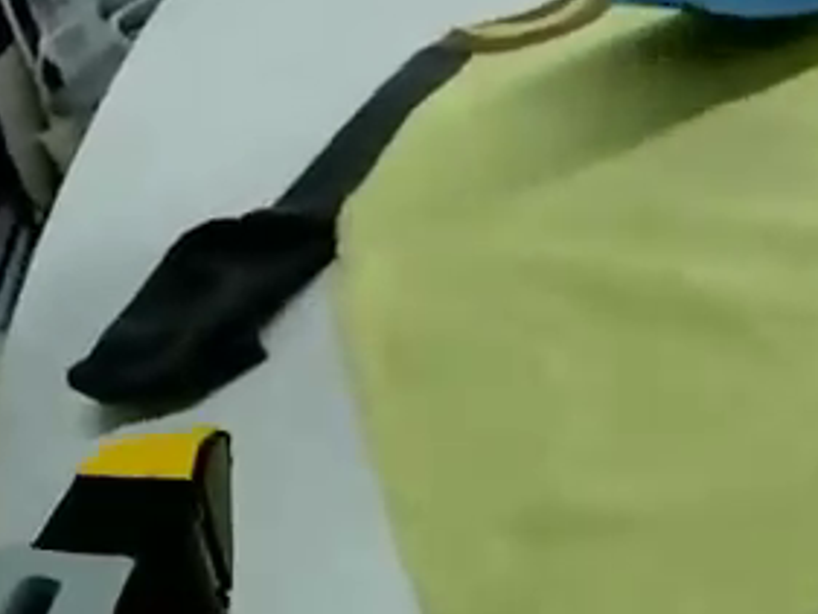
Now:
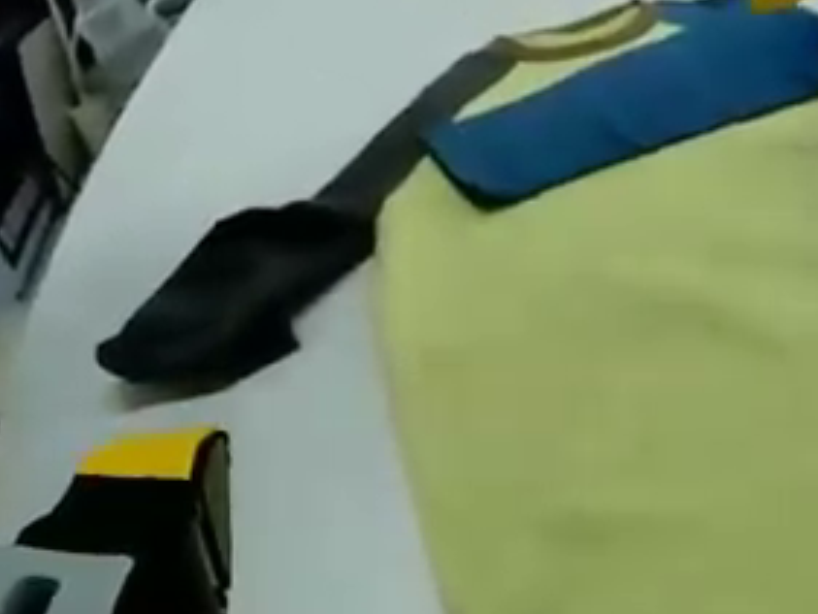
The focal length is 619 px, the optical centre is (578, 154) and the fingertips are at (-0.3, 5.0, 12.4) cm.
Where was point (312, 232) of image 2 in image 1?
[274, 240]
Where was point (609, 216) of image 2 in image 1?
[577, 206]
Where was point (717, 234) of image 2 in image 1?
[687, 217]
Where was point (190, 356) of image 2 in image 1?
[159, 375]
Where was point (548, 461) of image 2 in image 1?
[523, 457]
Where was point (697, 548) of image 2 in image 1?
[678, 538]
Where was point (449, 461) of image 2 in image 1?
[422, 463]
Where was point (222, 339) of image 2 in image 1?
[189, 355]
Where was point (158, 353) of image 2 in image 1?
[128, 374]
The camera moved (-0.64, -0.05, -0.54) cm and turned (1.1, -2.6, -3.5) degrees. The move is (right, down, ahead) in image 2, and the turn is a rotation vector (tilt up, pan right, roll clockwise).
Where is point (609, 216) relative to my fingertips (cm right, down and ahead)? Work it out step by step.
Same point in image 1: (577, 206)
Lens distortion: too large to triangulate
Depth ~ 29.7 cm
Right of the camera = (x - centre x) * depth / focal length = (609 - 578) * 29.7 / 619 = 1.5 cm
Down from the camera = (y - centre y) * depth / focal length = (216 - 154) * 29.7 / 619 = 3.0 cm
From the fingertips = (right, down, depth) - fingertips = (1.5, 3.0, 29.7) - (-0.3, 5.0, 12.4) = (1.8, -2.0, 17.3) cm
Between the fingers? no
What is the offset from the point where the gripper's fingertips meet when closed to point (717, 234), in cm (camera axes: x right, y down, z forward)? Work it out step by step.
Same point in image 1: (687, 217)
Lens distortion: too large to triangulate
Depth ~ 27.7 cm
Right of the camera = (x - centre x) * depth / focal length = (717 - 578) * 27.7 / 619 = 6.2 cm
Down from the camera = (y - centre y) * depth / focal length = (234 - 154) * 27.7 / 619 = 3.6 cm
From the fingertips = (right, down, depth) - fingertips = (6.2, 3.6, 27.7) - (-0.3, 5.0, 12.4) = (6.5, -1.4, 15.3) cm
Between the fingers? no
